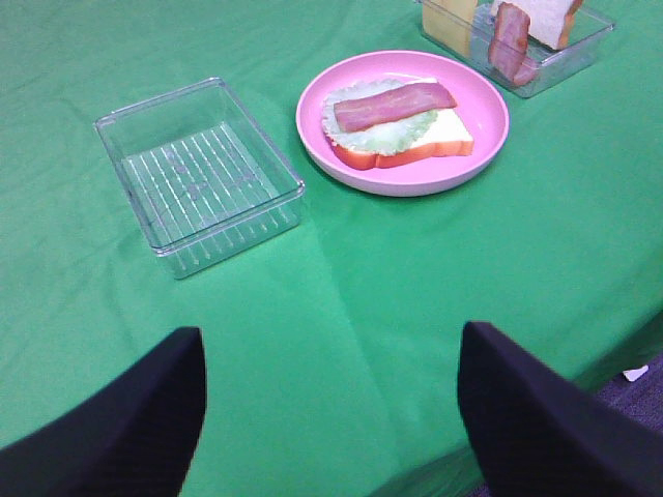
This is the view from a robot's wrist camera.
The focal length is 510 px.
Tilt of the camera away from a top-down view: 37°
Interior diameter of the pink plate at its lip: 19 cm
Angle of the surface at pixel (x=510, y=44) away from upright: 5°
